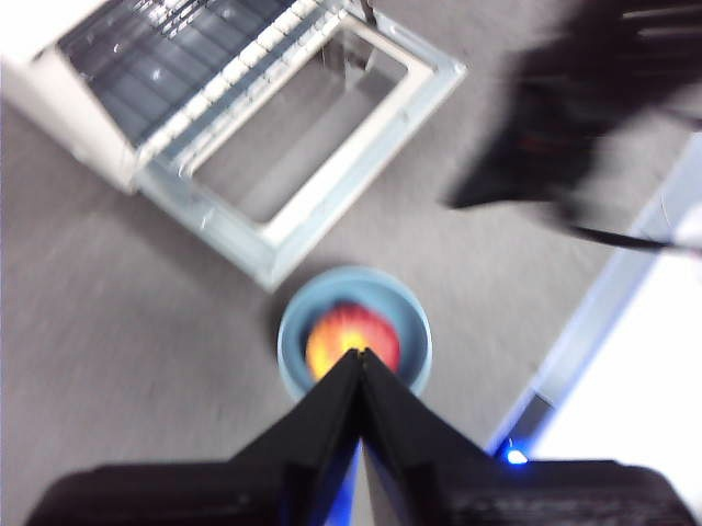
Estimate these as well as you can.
Under 100cm from the camera, the open door at column 349, row 164? Answer in JSON.
=> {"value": true}
Which is nearest the camera out of pixel column 453, row 277 and the bowl at column 293, row 330? Answer in JSON.
=> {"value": "bowl at column 293, row 330"}
Tell me how far into the scene pixel column 340, row 122 sits, measured from the camera. (in centimetres) Answer in JSON.
=> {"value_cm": 51.5}
From the camera's point of view, which is nearer: pixel column 483, row 212 or pixel column 117, row 159? Answer in JSON.
=> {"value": "pixel column 117, row 159"}
